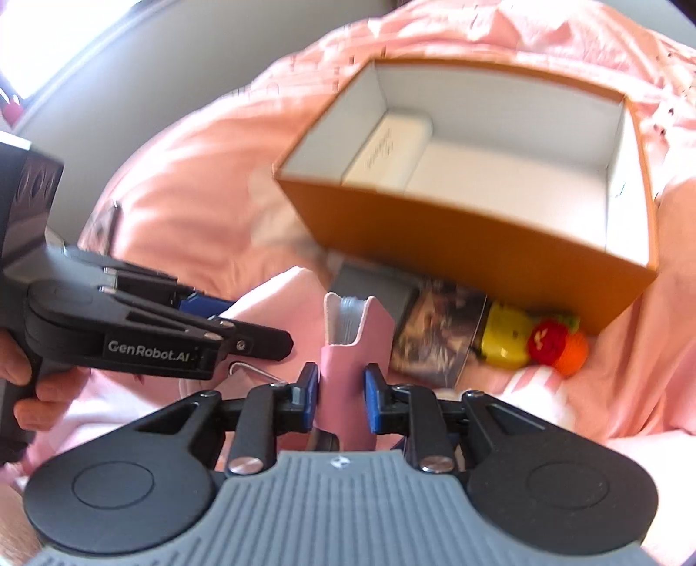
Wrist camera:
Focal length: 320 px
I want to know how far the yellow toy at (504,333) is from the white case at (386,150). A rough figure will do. 239 millimeters
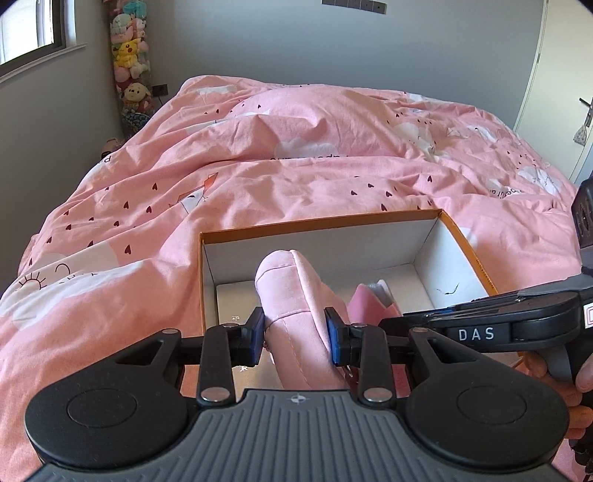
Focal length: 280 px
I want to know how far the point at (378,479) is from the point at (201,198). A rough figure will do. 456 millimeters
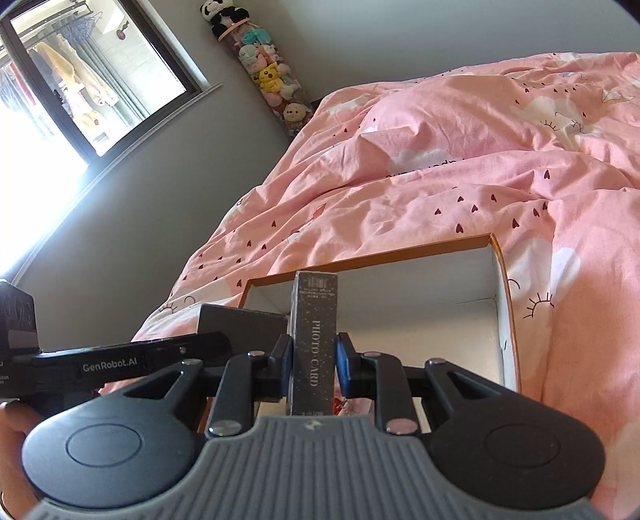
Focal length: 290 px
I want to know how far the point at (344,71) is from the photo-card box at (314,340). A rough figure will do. 2068 millimeters
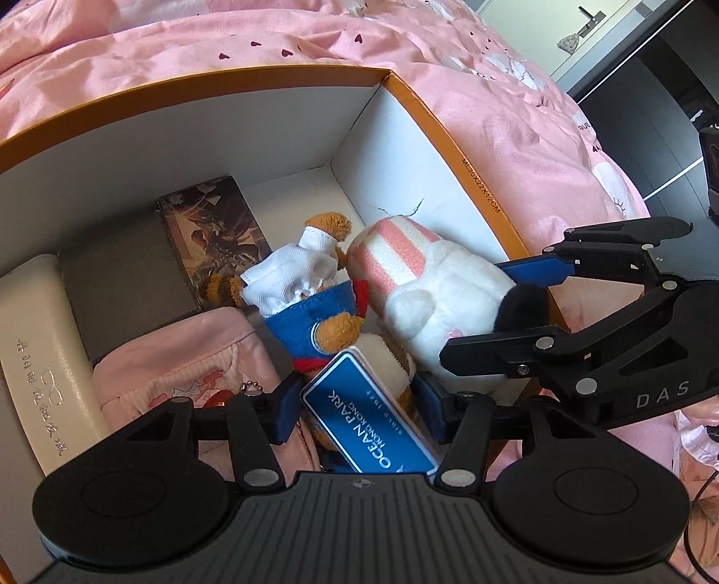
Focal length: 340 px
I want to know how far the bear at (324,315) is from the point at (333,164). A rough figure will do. 190 millimeters
